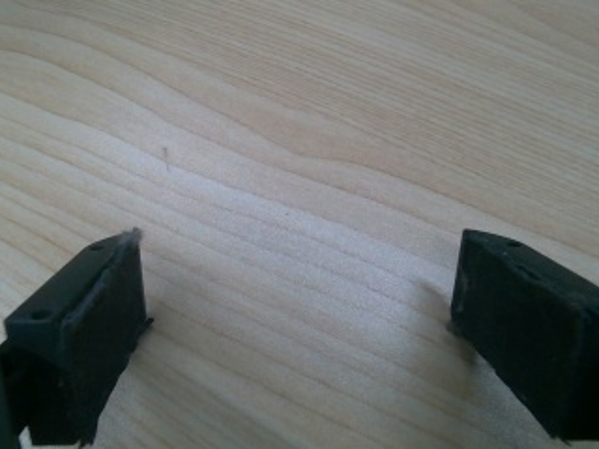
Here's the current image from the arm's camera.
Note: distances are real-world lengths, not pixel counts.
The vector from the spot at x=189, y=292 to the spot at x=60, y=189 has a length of 52 mm.
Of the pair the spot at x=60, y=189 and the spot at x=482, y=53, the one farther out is the spot at x=482, y=53.
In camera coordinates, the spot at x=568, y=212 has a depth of 125 mm.
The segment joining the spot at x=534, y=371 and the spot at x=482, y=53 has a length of 129 mm.
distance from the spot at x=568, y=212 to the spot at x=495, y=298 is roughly 65 mm
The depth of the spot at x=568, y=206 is 126 mm.
